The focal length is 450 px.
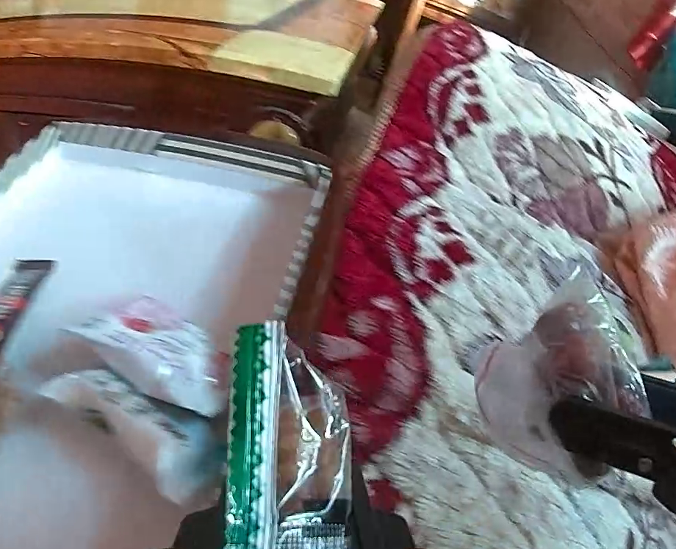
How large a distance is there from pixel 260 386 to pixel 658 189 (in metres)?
0.663

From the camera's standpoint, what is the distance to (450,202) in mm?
421

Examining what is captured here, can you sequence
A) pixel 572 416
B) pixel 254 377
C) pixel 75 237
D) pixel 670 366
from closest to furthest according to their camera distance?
pixel 254 377, pixel 572 416, pixel 75 237, pixel 670 366

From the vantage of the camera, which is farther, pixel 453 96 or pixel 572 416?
pixel 453 96

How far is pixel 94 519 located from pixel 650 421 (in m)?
0.215

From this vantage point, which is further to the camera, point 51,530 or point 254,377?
point 51,530

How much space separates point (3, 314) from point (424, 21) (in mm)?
1492

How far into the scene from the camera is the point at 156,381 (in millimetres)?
170

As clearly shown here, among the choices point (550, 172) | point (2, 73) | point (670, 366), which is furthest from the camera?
point (2, 73)

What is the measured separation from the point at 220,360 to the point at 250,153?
16.3cm

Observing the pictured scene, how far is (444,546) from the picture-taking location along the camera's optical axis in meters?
0.191

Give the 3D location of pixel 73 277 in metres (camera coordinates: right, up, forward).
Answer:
(-0.156, 0.004, 0.237)

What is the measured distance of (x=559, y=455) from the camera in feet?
0.447

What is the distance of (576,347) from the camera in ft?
0.459

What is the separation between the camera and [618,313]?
40.9 cm

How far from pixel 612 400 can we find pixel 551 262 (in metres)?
0.297

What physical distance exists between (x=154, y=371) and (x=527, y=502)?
214 millimetres

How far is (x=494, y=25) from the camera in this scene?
127.1 centimetres

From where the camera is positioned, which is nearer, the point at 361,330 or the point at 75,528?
the point at 75,528

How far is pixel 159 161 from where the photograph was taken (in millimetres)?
316

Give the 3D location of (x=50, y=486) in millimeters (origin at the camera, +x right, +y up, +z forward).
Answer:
(-125, -88, 151)

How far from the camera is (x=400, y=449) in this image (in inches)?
9.00

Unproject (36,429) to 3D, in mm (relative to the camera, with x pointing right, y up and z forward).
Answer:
(-141, -67, 167)
